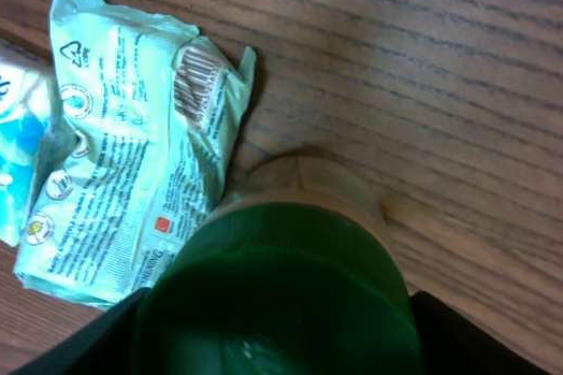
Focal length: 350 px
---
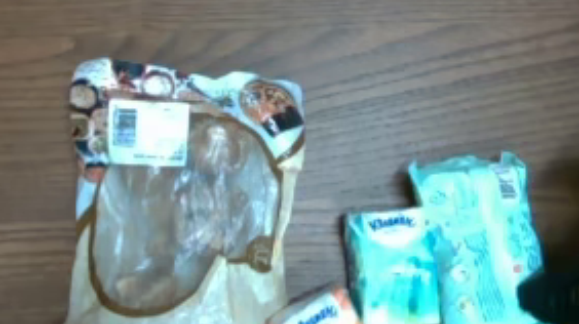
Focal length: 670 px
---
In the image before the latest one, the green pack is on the left.
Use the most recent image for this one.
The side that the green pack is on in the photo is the right.
